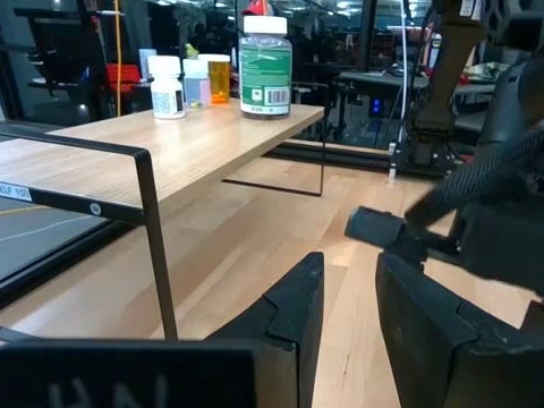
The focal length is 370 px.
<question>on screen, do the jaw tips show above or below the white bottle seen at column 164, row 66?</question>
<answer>below</answer>
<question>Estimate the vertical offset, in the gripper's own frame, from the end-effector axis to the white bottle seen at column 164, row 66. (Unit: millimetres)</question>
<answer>65 millimetres up</answer>
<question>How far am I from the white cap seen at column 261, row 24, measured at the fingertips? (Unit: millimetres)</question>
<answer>about 438 millimetres</answer>
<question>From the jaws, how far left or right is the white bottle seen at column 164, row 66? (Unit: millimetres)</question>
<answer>193 millimetres left</answer>
